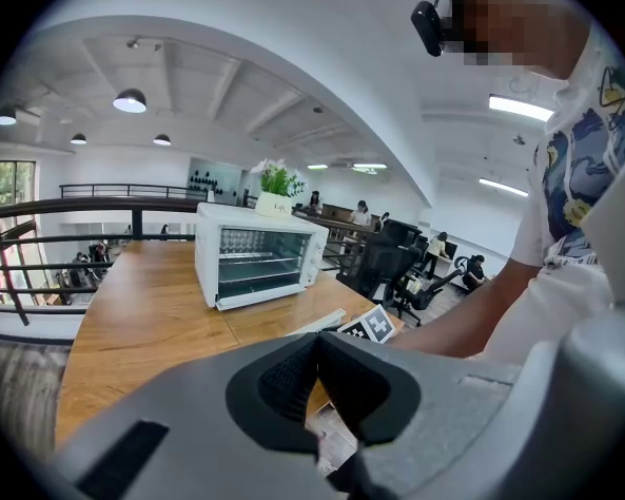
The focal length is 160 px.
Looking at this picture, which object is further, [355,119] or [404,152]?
[404,152]

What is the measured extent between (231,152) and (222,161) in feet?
1.465

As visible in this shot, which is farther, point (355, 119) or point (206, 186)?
point (206, 186)

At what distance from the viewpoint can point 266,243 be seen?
729 millimetres

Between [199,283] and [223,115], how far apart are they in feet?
19.309

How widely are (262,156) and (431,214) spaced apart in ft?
20.516

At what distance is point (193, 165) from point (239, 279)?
6009mm

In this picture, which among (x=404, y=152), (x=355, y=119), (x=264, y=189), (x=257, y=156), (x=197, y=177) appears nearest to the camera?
(x=264, y=189)

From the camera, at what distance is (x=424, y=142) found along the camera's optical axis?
8.602 feet

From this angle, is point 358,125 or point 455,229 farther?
point 455,229

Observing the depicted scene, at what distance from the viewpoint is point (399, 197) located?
4.822m

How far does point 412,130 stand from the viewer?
220.2cm

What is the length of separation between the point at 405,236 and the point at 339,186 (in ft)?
17.451

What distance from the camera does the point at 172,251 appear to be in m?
0.663

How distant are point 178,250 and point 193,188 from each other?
216.45 inches

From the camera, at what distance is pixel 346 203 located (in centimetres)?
586.4

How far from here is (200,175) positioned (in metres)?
4.482

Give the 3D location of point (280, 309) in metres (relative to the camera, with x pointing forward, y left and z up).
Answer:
(0.521, 0.109, -0.204)

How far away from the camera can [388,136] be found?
1843mm

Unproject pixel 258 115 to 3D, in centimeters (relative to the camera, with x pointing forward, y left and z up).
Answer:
(369.8, 160.0, 393.0)

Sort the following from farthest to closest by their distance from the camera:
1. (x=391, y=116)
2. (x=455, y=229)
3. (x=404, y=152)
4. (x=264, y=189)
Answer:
(x=455, y=229) > (x=404, y=152) > (x=391, y=116) > (x=264, y=189)

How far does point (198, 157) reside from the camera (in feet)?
13.336

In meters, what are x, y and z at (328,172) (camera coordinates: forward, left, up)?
(5.958, -0.622, 3.113)
